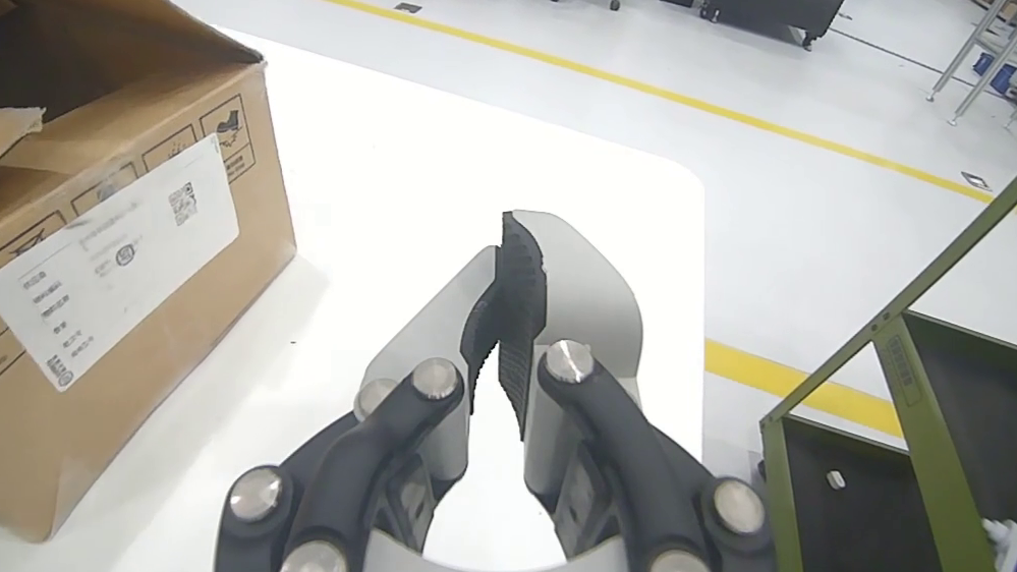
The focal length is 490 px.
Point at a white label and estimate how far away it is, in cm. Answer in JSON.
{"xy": [109, 249], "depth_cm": 23.1}
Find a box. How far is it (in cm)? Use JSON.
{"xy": [78, 219], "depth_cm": 21.2}
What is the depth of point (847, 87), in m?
2.89
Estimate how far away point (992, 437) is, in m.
0.63
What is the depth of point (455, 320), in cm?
10.5
